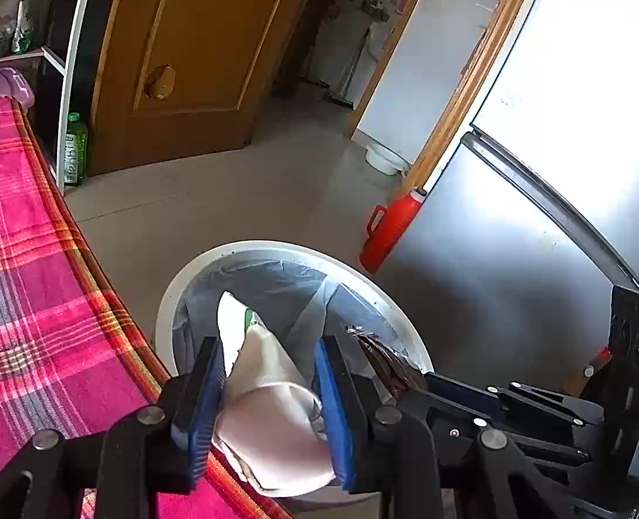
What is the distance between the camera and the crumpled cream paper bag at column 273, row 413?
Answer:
Seen from the camera, the crumpled cream paper bag at column 273, row 413 lies at a depth of 10.0 centimeters.
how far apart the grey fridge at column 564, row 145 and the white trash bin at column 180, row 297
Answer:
Straight-line distance, the grey fridge at column 564, row 145 to the white trash bin at column 180, row 297: 61.1 centimeters.
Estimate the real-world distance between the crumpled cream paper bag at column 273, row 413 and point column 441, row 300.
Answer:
Taking depth into account, the crumpled cream paper bag at column 273, row 413 and point column 441, row 300 are 64.4 centimeters apart.
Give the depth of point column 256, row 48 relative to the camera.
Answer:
Relative to the camera, point column 256, row 48 sits at a depth of 120.2 centimeters.
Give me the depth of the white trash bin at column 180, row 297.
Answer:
The white trash bin at column 180, row 297 appears at a camera distance of 24.5 centimeters.
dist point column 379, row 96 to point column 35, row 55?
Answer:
The direct distance between point column 379, row 96 and point column 35, row 55 works out to 209.1 centimeters.
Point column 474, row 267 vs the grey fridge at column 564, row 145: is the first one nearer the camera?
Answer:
No
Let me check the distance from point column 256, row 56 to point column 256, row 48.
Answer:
Taking depth into account, point column 256, row 56 and point column 256, row 48 are 4.0 centimeters apart.
